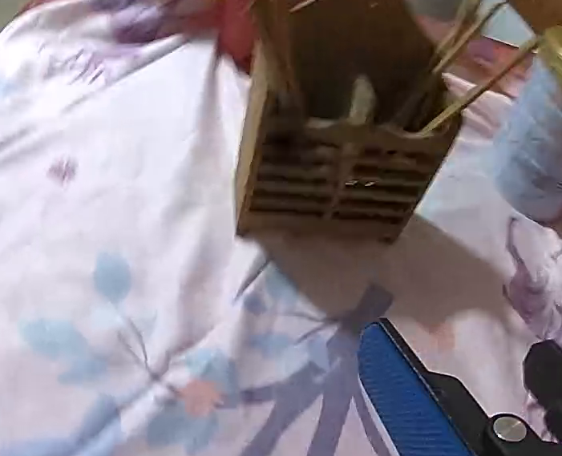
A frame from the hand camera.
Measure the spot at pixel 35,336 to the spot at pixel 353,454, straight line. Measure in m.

About 0.226 m

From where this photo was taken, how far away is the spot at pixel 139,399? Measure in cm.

About 28.9 cm

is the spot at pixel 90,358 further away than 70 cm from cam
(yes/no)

No

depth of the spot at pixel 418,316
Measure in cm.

About 38.2 cm

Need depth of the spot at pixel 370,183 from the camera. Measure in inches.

About 14.2 in

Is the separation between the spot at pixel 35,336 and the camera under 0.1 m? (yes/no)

No

